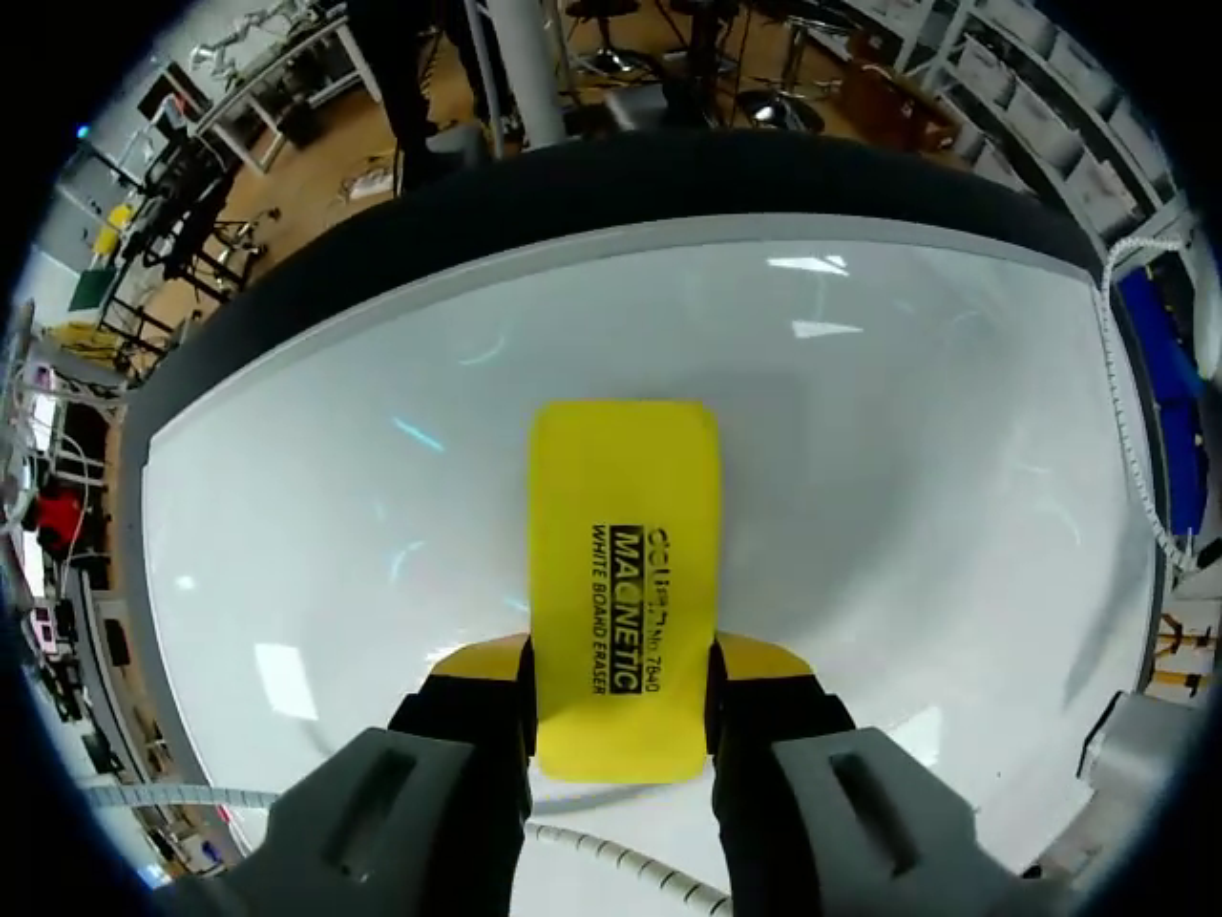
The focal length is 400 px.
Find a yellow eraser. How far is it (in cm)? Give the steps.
Position in the image: (625, 472)
Edge pixels: (531, 592), (715, 592)
Size in pixels = 715 - 531 = 184 px
Actual size ~ 4.2 cm
Depth = focal length * actual size / size in pixels = 400 * 4.2 / 184 = 9.1 cm
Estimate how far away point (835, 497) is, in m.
0.124
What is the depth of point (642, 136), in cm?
15.7
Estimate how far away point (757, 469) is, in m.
0.127
